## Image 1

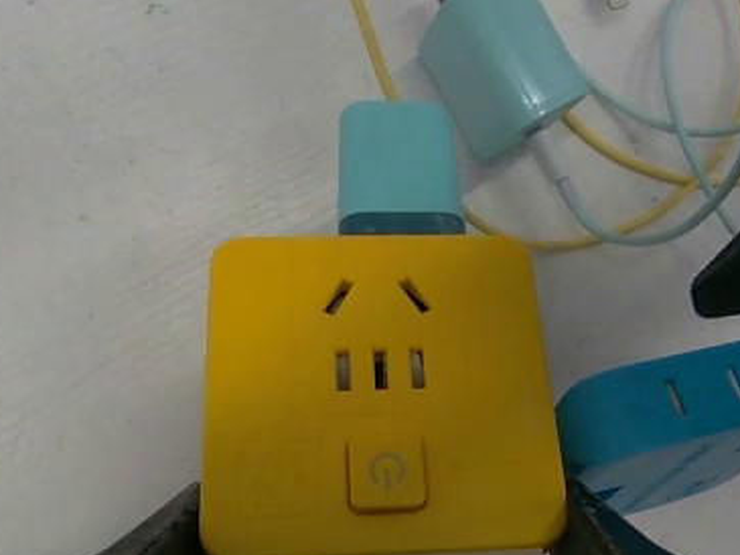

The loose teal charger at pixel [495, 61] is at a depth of 224mm.
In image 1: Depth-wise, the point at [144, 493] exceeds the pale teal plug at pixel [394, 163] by 50mm.
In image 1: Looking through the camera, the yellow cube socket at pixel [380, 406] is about 131mm away.
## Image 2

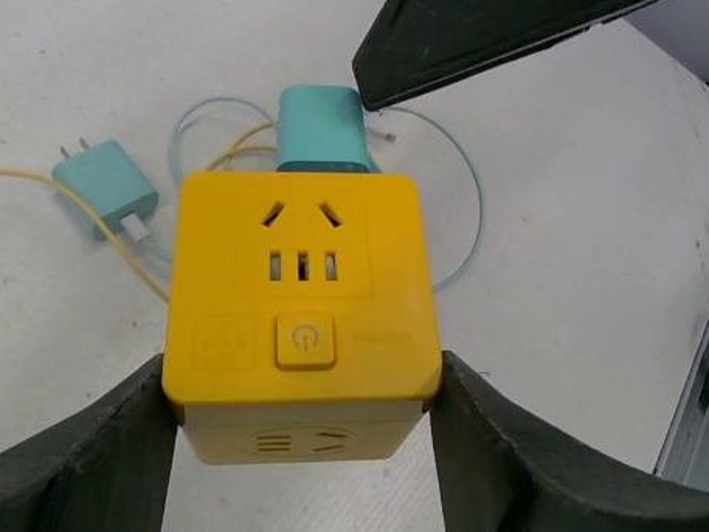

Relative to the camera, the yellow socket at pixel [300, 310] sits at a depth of 130mm.
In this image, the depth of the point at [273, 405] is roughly 123mm.
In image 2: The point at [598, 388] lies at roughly 412mm from the camera.
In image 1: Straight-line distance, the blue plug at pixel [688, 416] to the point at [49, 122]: 190mm.
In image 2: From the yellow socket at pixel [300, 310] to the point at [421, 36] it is 85mm.
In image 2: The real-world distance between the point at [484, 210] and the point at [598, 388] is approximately 146mm.
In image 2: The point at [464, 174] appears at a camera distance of 456mm.
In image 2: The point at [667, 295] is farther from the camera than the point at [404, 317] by 339mm.
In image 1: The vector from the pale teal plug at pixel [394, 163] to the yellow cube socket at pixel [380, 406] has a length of 62mm.
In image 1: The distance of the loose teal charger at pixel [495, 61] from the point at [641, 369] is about 116mm.
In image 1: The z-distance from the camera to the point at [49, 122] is 235mm.
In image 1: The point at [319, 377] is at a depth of 133mm.
